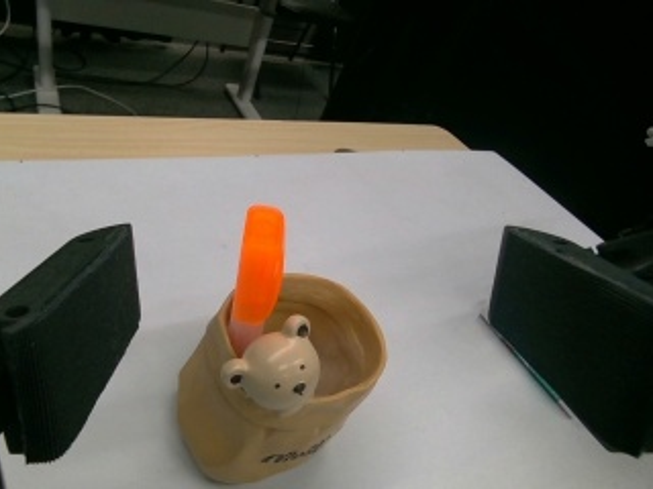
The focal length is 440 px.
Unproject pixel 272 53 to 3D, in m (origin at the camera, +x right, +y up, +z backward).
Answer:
(-0.278, 0.969, -2.228)

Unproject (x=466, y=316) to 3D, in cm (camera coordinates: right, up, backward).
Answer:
(11.1, -5.8, -36.7)

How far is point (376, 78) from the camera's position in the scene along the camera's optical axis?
136.3 centimetres

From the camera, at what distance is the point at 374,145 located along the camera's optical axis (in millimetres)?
574

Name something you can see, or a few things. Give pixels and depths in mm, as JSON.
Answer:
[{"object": "orange marker", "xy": [260, 269], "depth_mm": 153}]

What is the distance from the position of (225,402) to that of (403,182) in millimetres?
362

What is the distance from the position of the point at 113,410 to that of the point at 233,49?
87.42 inches

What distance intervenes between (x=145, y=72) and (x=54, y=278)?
1.91 m

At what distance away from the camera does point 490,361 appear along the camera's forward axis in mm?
341

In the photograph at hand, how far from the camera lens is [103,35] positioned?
174.8cm

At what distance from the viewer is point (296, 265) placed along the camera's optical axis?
0.34 m

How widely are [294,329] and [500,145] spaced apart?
1080mm

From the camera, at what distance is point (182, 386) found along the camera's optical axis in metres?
0.21

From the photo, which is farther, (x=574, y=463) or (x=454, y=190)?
(x=454, y=190)

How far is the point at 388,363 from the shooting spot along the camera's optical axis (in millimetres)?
302

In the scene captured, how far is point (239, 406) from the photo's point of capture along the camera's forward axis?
0.557ft

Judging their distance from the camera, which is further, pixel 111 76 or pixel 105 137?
pixel 111 76

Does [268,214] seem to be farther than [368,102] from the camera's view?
No
